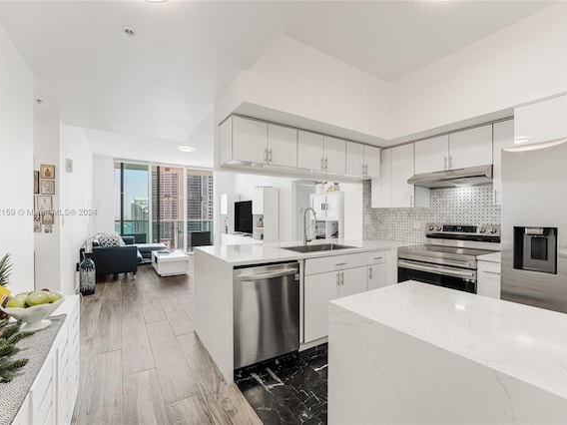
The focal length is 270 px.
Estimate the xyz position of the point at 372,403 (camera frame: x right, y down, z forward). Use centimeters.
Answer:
(37, 78, 112)

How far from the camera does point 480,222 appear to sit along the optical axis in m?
2.92

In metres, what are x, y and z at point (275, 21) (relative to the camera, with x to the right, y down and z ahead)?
(-0.05, -1.22, 1.76)

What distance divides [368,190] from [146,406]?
10.8 ft

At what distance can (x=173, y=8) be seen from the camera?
5.31 ft

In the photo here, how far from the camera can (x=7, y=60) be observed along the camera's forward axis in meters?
1.82

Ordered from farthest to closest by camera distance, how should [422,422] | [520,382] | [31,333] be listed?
[31,333], [422,422], [520,382]

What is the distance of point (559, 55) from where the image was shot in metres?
2.03

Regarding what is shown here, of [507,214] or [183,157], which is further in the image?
[183,157]

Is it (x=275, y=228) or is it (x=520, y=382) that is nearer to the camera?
(x=520, y=382)

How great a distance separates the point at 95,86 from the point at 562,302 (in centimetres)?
416

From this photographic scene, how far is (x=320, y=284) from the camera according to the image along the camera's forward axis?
260 centimetres

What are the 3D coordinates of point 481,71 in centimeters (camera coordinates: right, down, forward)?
(181, -129, 247)

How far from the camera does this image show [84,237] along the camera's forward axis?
5.87 m

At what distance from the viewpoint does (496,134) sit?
2583mm

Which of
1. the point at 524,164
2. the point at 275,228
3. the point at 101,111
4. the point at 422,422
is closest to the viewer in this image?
the point at 422,422

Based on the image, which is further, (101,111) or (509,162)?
(101,111)

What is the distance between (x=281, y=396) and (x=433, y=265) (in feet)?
6.21

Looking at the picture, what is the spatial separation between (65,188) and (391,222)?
4454 millimetres

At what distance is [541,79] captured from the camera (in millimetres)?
2124

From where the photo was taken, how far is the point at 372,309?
3.96 ft

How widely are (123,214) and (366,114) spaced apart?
7.24 metres

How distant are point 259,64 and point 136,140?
401 cm
